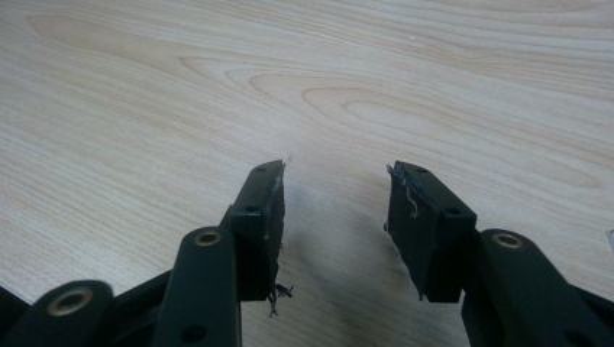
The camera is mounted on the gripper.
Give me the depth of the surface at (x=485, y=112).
143 millimetres
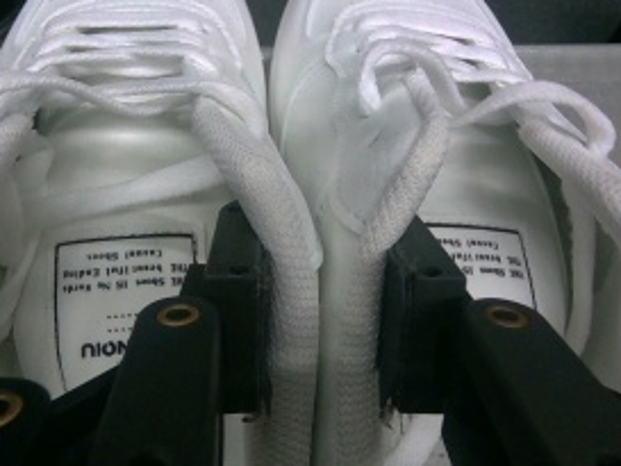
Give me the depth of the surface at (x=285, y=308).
89 millimetres
